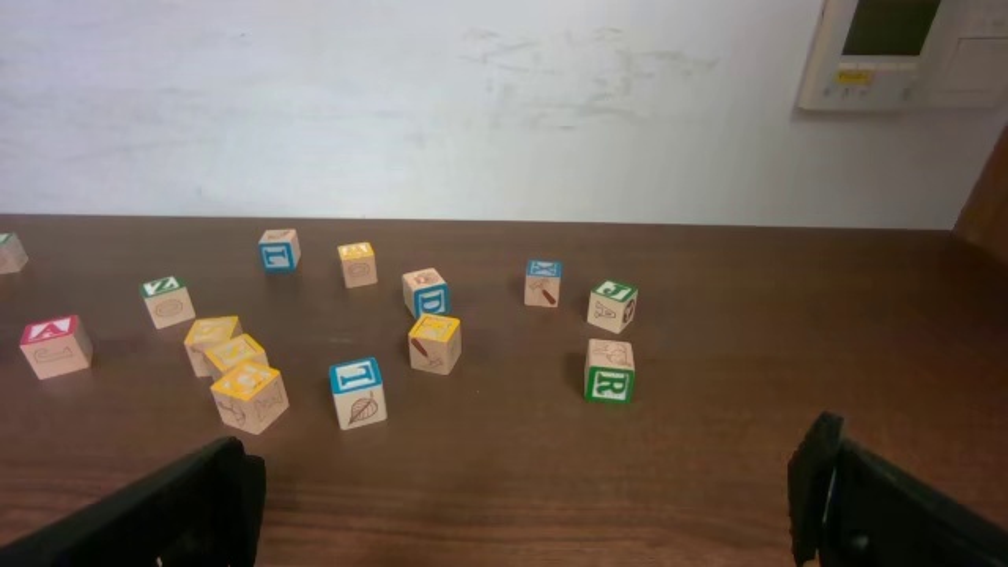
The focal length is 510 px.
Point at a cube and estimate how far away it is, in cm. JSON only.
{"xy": [355, 377], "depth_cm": 32.4}
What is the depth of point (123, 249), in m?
0.55
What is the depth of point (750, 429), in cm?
33.6
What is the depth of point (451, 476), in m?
0.30
